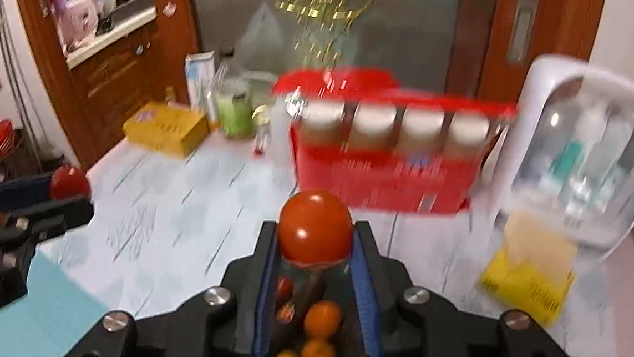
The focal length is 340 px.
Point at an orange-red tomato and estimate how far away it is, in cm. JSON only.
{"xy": [315, 225], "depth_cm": 11.2}
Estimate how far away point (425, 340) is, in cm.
6.5
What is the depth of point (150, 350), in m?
0.064
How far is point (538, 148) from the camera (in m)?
0.416
